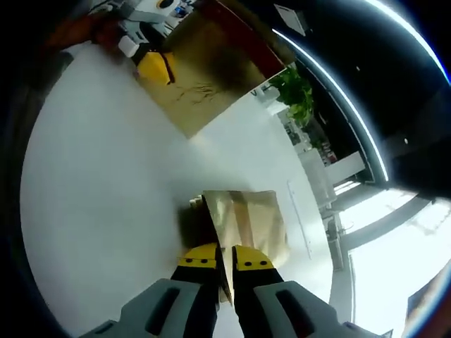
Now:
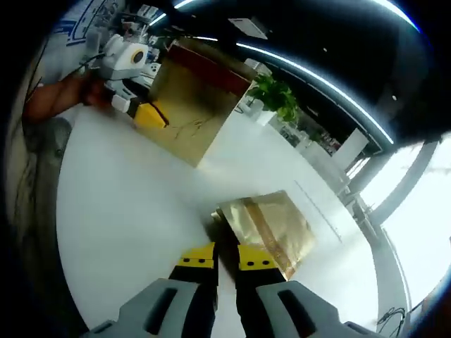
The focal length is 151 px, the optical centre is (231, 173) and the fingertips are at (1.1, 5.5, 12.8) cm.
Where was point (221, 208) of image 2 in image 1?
[205, 197]
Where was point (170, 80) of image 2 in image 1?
[193, 36]
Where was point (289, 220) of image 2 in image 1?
[272, 226]
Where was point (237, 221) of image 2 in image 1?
[220, 215]
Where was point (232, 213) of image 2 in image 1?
[217, 205]
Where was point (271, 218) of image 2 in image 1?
[256, 221]
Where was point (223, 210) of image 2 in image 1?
[207, 199]
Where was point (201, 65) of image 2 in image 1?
[237, 29]
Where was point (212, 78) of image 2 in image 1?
[243, 46]
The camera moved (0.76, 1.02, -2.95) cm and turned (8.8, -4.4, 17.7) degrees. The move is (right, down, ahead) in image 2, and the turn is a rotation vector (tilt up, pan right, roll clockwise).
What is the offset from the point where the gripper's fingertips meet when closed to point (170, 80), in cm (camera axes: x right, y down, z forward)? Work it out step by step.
In image 1: (193, 36)
Lens distortion: too large to triangulate
Depth by eye ≈ 16.2 cm
Right of the camera ≈ -8.2 cm
Down from the camera ≈ -12.5 cm
From the fingertips = (right, down, depth) - fingertips = (-8.2, -12.5, 16.2) - (1.1, 5.5, 12.8) = (-9.3, -18.0, 3.4) cm
Between the fingers? no
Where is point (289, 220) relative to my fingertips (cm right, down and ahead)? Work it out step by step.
In image 1: (272, 226)
Lens distortion: too large to triangulate
Depth by eye ≈ 21.2 cm
Right of the camera ≈ 9.0 cm
Down from the camera ≈ 7.2 cm
From the fingertips = (right, down, depth) - fingertips = (9.0, 7.2, 21.2) - (1.1, 5.5, 12.8) = (7.9, 1.7, 8.4) cm
Between the fingers? no
